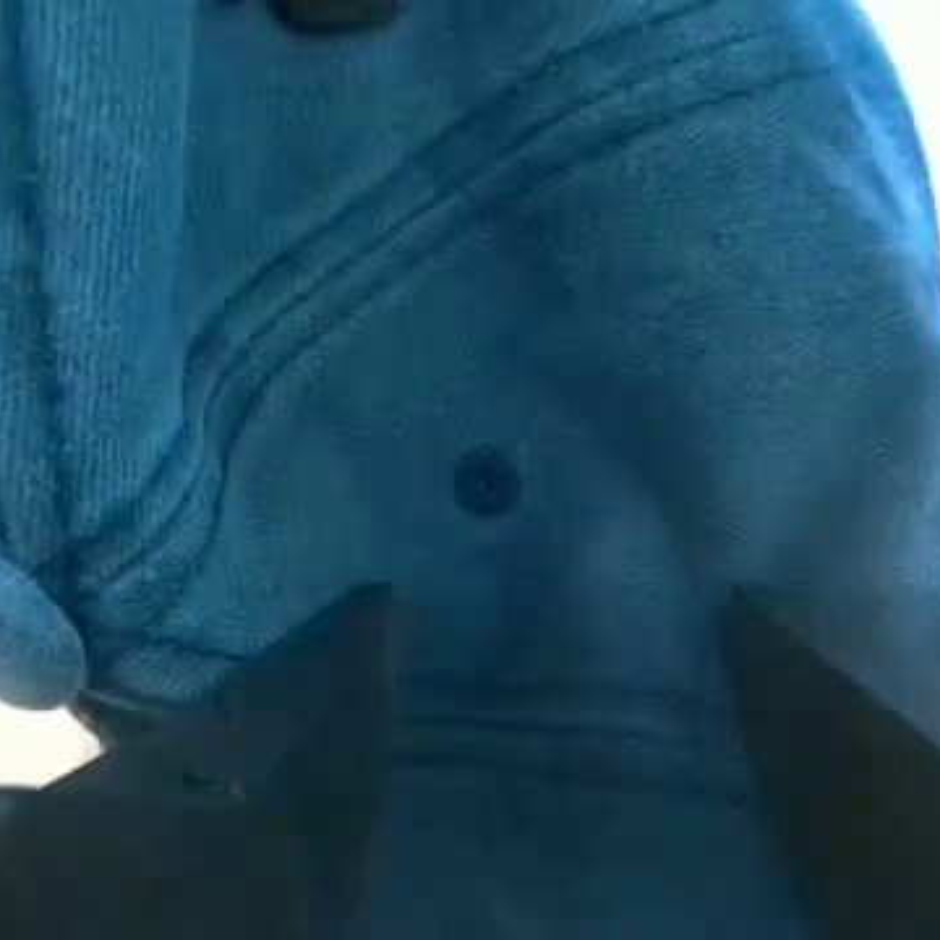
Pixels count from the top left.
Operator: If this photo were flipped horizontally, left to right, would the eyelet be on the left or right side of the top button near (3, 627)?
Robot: Left.
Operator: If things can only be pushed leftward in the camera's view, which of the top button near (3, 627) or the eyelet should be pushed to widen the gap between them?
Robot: The top button.
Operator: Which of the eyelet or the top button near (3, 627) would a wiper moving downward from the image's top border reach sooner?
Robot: The eyelet.
